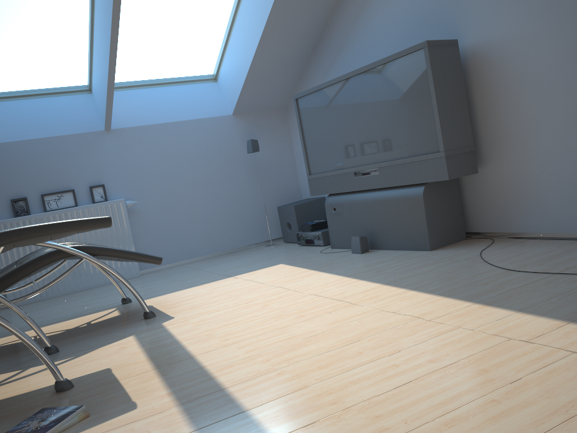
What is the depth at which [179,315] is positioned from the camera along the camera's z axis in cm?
340

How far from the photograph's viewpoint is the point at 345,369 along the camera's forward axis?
6.48 ft

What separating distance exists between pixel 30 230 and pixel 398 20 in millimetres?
3371

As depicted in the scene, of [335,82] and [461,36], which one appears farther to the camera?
[335,82]

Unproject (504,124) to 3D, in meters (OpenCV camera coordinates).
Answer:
(1.48, -0.63, 3.78)

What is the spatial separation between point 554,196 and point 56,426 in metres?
3.13

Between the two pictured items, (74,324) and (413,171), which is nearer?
(74,324)

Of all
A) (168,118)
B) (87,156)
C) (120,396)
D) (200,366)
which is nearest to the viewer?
(120,396)

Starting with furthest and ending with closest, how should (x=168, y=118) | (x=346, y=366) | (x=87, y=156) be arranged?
(x=168, y=118) → (x=87, y=156) → (x=346, y=366)

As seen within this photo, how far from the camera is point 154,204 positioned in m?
5.72

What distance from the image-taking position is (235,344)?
2547 millimetres

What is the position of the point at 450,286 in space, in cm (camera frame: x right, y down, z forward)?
(85, 37, 289)

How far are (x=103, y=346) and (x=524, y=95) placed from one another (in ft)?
9.87

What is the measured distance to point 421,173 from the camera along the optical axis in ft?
13.0

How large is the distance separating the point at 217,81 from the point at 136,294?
3.54 m

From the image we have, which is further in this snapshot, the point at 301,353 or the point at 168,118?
the point at 168,118

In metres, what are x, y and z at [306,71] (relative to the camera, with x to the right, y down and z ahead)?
(0.19, -1.54, 5.89)

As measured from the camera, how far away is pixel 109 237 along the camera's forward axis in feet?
17.7

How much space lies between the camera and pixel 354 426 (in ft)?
5.04

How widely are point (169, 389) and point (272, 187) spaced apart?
172 inches

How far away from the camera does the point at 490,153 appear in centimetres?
394

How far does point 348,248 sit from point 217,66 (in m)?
2.72

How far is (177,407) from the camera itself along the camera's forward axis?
191 cm
